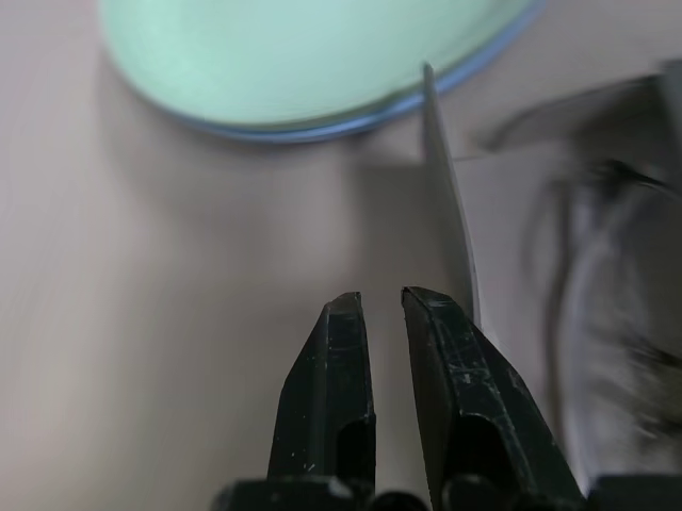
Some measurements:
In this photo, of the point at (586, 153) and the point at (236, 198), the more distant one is the point at (236, 198).
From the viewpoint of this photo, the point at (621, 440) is eleven centimetres away.
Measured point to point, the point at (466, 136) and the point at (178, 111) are twelve centimetres apart.
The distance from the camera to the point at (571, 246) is thirteen centimetres.
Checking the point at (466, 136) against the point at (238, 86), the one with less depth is the point at (466, 136).
